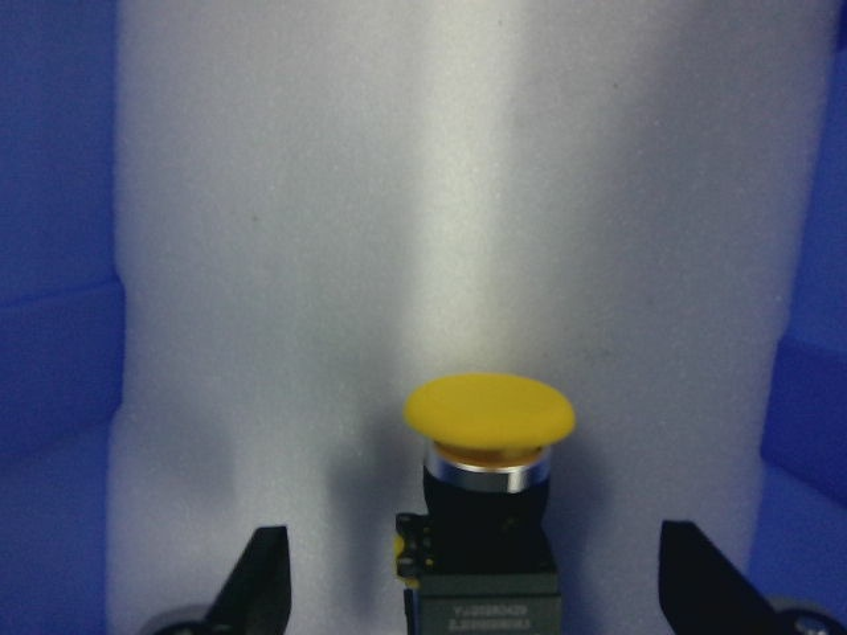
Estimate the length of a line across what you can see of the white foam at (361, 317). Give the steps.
Real size ≈ 16.9 cm
Edge pixels: (129, 317), (784, 317)
Apparent size = 784 − 129 = 655 px
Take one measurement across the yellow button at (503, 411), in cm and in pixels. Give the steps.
Real size ≈ 4.0 cm
Edge pixels: (404, 411), (572, 411)
Apparent size = 572 − 404 = 168 px
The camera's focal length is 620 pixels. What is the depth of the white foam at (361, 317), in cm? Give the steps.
Distance = focal length × real size / apparent size = 620 × 16.9 / 655 = 16.0 cm
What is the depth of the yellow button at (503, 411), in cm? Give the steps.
Distance = focal length × real size / apparent size = 620 × 4.0 / 168 = 14.8 cm
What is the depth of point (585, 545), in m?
0.17
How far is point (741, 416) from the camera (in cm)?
16.5
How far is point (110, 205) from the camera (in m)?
0.15
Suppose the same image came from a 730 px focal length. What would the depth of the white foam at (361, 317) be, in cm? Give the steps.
Distance = focal length × real size / apparent size = 730 × 16.9 / 655 = 18.8 cm
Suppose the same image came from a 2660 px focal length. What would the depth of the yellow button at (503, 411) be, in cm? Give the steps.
Distance = focal length × real size / apparent size = 2660 × 4.0 / 168 = 63.3 cm
